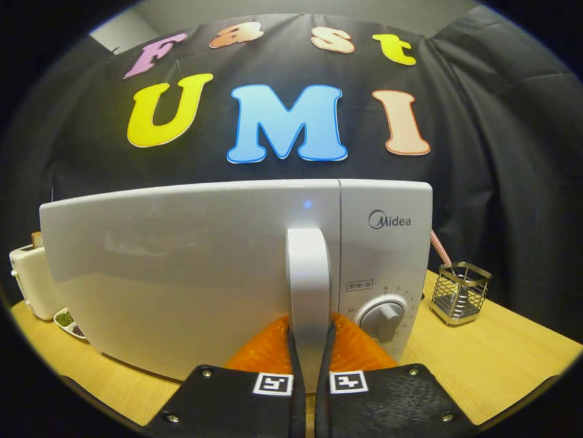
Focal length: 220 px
**Question:** Length of the straight line joining the white vertical door handle near <308, 280> and pixel <403, 151>?
(A) 262 centimeters
(B) 133 centimeters
(C) 34 centimeters
(D) 67 centimeters
**Answer:** (D) 67 centimeters

**Question:** distance from camera to the white vertical door handle near <308, 280>?
(A) 11 centimeters
(B) 19 centimeters
**Answer:** (A) 11 centimeters

**Question:** Out of pixel <295, 149> and the white microwave near <177, 266>, which one is the farther away?
(A) the white microwave near <177, 266>
(B) pixel <295, 149>
**Answer:** (B) pixel <295, 149>

